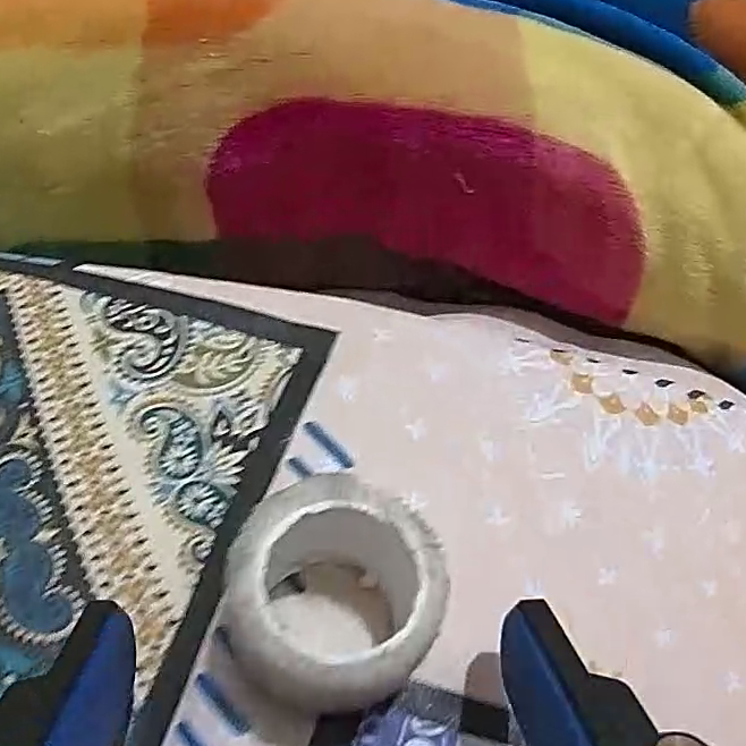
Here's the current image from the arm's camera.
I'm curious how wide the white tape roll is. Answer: 1.4 in.
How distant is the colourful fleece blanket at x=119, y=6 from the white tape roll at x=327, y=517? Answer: 6.7 in.
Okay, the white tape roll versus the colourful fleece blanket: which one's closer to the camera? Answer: The white tape roll.
